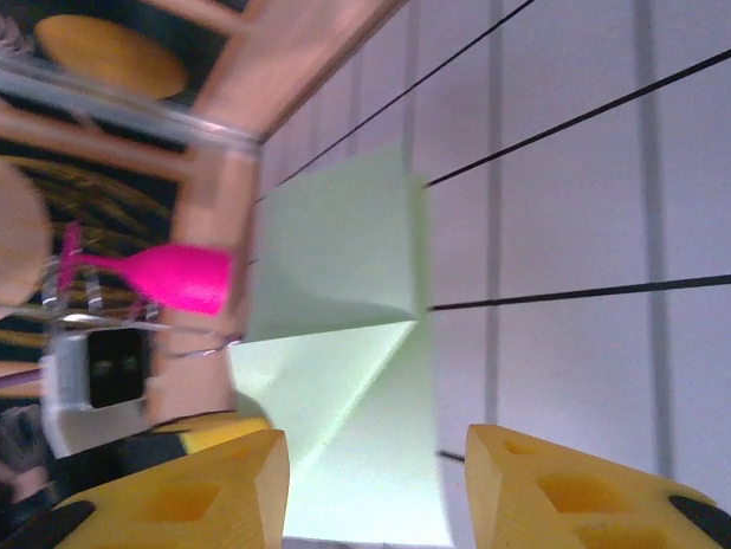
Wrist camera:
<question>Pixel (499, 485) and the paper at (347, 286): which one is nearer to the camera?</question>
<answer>pixel (499, 485)</answer>
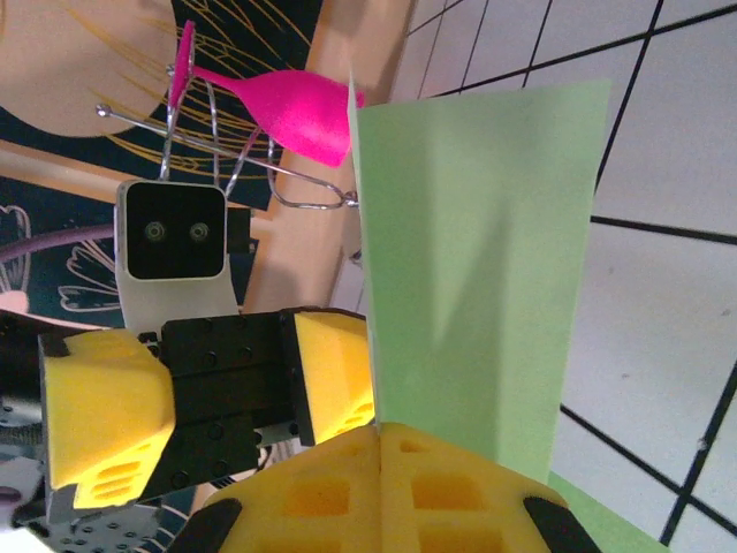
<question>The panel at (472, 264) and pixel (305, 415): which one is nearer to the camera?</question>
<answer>panel at (472, 264)</answer>
